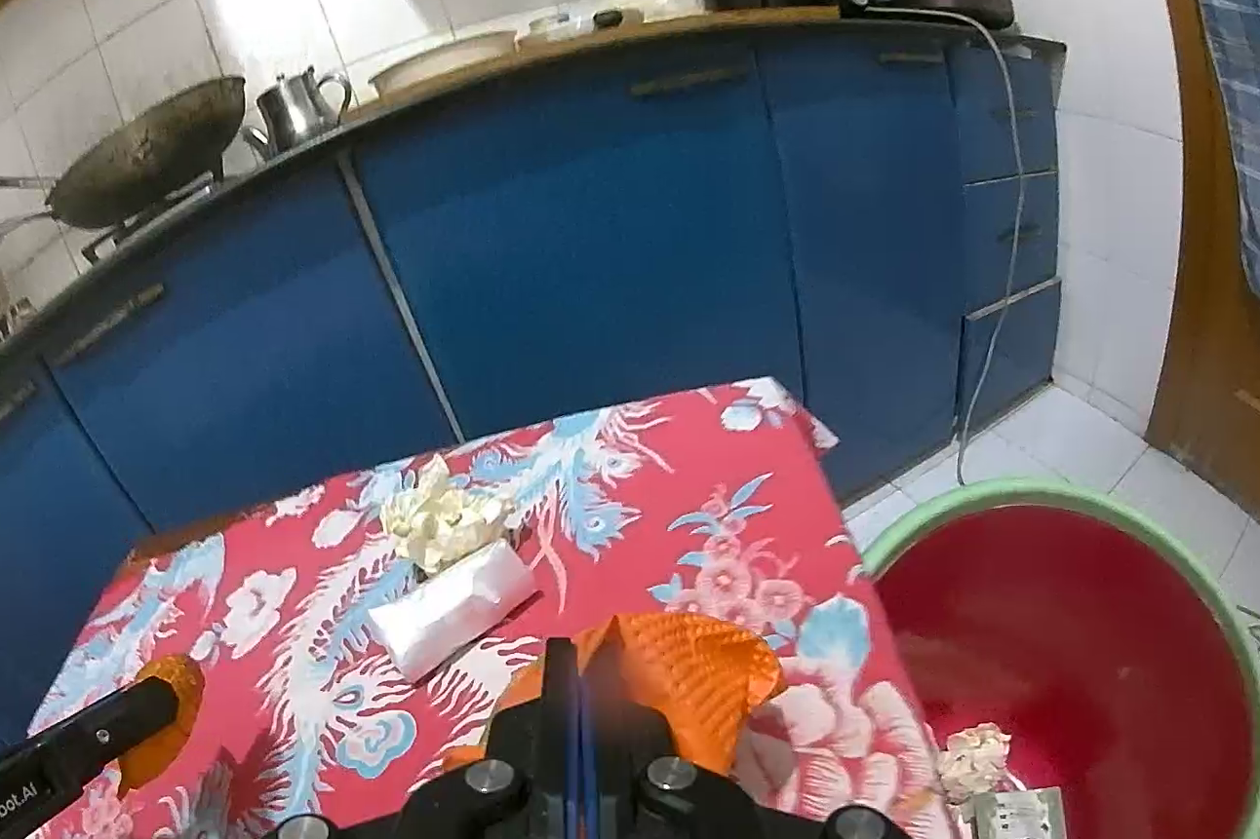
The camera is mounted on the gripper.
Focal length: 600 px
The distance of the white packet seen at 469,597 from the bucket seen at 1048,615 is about 33.1cm.
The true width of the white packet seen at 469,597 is 3.3cm.
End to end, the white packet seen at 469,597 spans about 7.0cm.
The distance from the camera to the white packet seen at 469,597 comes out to 25.3cm.
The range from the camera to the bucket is 27.3cm.
